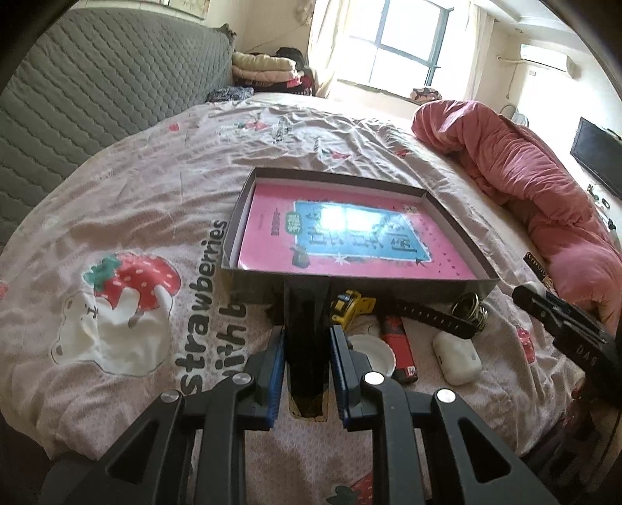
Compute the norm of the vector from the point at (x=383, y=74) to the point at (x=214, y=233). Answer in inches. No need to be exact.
approx 147 in
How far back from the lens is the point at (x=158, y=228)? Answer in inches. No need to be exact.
The camera is 10 in from the point at (x=158, y=228).
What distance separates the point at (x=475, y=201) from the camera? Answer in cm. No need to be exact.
The point at (x=475, y=201) sits about 54 cm away.
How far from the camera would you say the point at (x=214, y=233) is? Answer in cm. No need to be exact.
The point at (x=214, y=233) sits about 26 cm away.
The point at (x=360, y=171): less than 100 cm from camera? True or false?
True.
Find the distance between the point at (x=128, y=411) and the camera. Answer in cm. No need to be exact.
It's 11 cm away.
